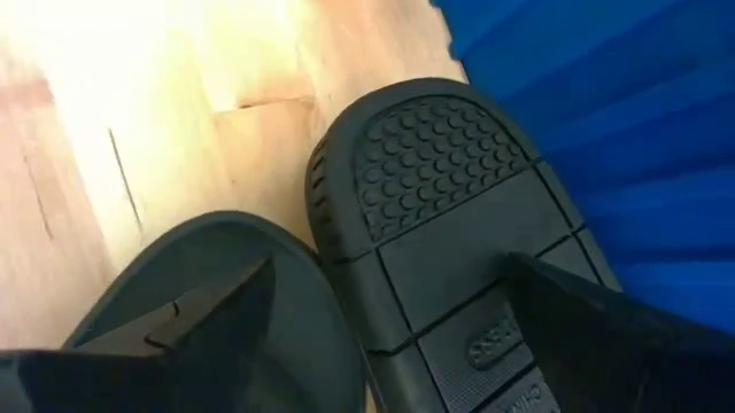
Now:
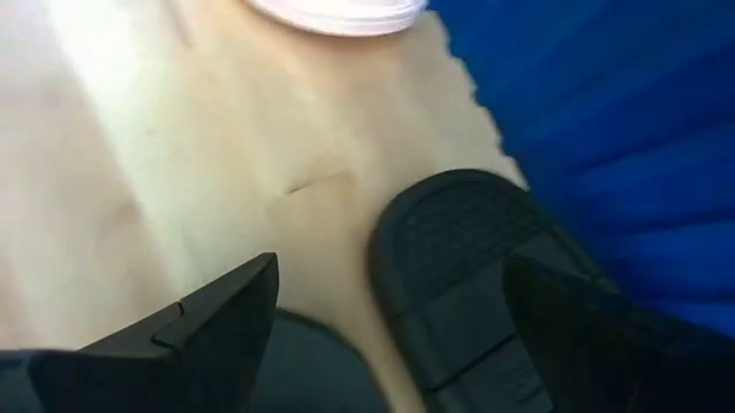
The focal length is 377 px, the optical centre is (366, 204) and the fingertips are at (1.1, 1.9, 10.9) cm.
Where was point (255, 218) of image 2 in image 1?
[197, 131]
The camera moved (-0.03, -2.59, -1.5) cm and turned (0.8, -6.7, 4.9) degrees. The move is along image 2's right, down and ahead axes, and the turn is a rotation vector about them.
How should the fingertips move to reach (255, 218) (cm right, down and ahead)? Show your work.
Match in image 1: (197, 131)
Lens distortion: small
With the camera's turn undone = (197, 131) rotated by (-0.8, 6.7, -4.9) degrees = (243, 152)
Disparity in y = 152 - 218 = -66 px
Pixels from centre = 152 - 204 = -52 px
Depth = (focal length × move down - pixels from centre × move ahead) / disparity = (377 × (-2.59) - (-52) × (-1.5)) / (-66) = (-976.43 - 78) / (-66) = -1054.43 / (-66) = 16.0 cm
Right of the camera = (x - centre x) × depth / focal length = (255 - 366) × 16.0 / 377 = -4.7 cm
Down from the camera = (y - centre y) × depth / focal length = (218 - 204) × 16.0 / 377 = 0.6 cm
From the fingertips = (right, down, depth) - fingertips = (-4.7, 0.6, 16.0) - (1.1, 1.9, 10.9) = (-5.8, -1.3, 5.1) cm
Would the fingertips close on that exact spot? no
